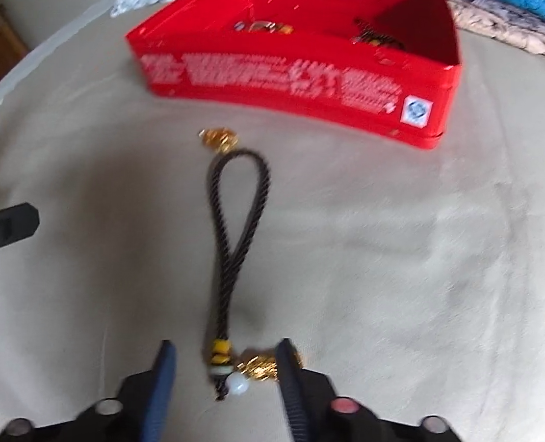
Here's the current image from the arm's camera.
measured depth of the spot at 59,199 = 21.2 cm.
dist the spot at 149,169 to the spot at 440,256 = 19.7 cm.
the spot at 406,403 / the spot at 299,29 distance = 35.1 cm.
